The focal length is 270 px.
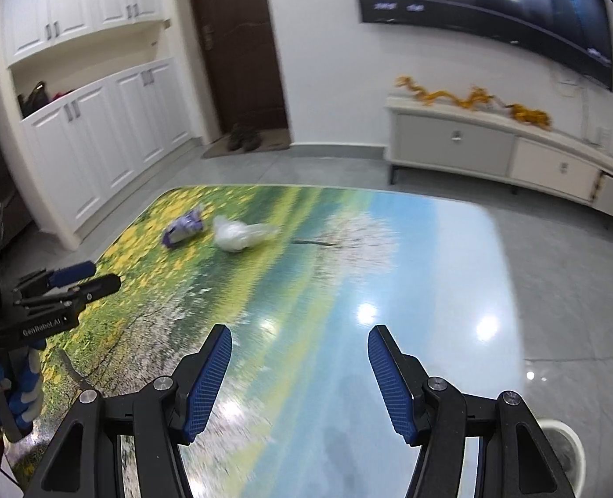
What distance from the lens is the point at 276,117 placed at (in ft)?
7.046

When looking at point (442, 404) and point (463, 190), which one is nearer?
point (442, 404)

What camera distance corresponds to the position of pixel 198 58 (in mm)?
1844

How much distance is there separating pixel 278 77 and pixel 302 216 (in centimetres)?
205.9

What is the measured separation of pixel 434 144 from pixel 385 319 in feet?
3.715

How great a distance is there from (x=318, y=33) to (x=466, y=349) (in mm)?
1549

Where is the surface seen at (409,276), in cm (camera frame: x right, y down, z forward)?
(10.5, 2.7, 26.2)

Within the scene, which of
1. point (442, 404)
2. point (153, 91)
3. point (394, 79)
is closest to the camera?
point (442, 404)

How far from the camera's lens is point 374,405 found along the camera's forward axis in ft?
0.567

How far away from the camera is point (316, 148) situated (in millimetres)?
1618

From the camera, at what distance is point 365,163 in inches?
59.52

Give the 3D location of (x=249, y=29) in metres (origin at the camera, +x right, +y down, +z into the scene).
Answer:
(-0.447, -1.808, 1.645)

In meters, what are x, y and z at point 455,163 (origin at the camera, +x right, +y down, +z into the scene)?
(0.706, -0.411, 1.100)

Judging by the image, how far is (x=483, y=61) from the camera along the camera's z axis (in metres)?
0.903

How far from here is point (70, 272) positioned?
0.205 m

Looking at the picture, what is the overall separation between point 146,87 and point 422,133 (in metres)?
2.012

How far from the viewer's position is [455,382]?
173 mm

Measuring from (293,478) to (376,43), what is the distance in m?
1.579

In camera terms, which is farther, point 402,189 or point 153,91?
point 153,91

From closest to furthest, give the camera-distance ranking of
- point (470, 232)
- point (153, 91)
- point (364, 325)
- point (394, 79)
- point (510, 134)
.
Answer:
1. point (364, 325)
2. point (470, 232)
3. point (510, 134)
4. point (394, 79)
5. point (153, 91)

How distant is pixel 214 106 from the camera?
7.291 ft

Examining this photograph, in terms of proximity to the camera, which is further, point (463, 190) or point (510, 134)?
point (463, 190)

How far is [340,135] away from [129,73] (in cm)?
166.4
